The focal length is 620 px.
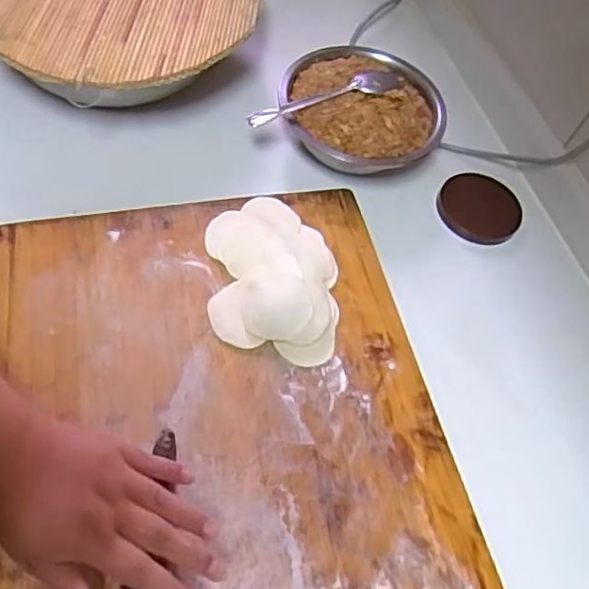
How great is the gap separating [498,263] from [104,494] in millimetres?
438

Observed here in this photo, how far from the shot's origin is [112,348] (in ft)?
1.694

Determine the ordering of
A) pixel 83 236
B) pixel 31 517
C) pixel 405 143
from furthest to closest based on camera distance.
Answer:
pixel 405 143 > pixel 83 236 > pixel 31 517

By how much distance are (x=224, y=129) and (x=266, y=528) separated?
0.396 meters

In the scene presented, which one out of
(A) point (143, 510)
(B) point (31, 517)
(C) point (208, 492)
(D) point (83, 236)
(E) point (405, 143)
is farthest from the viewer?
(E) point (405, 143)

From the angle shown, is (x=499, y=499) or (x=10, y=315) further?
(x=499, y=499)

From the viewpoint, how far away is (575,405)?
0.654 metres

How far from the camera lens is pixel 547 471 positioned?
65.9cm

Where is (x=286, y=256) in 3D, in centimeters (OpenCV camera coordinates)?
(-0.8, -3.6, 55.1)

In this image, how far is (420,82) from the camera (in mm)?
668

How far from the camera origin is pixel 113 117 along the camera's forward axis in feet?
2.169

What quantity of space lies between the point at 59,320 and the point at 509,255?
1.443ft

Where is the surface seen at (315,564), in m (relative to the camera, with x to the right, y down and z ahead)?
(0.010, 0.178, 0.479)

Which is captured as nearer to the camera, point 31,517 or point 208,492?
point 31,517

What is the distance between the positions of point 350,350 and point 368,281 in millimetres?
73

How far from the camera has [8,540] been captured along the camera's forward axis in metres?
0.384

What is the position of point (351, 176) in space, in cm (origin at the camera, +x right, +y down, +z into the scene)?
(6.1, -13.0, 67.2)

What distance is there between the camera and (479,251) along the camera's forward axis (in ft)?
2.173

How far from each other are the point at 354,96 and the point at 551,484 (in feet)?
1.333

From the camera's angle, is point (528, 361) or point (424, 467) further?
point (528, 361)

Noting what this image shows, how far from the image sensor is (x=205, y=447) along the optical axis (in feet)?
1.627

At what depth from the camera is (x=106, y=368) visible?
1.675 ft

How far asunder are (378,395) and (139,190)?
0.344 metres
